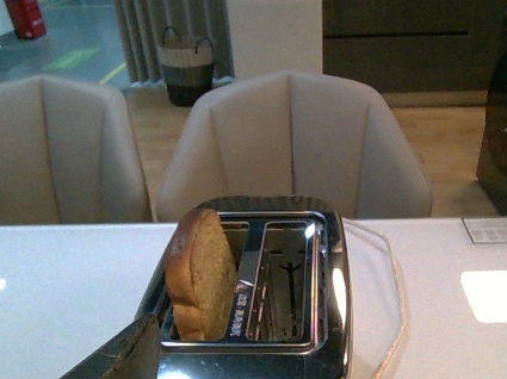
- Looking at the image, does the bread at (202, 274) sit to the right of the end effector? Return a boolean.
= False
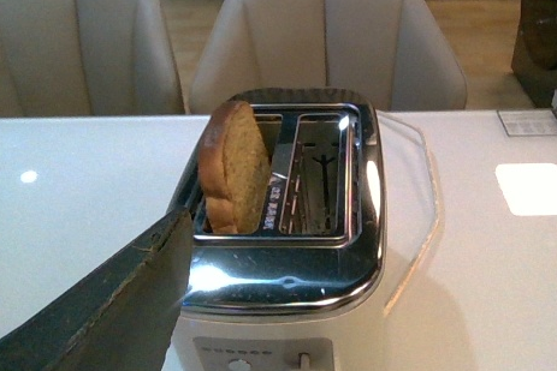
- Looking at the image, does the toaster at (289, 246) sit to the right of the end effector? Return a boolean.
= False
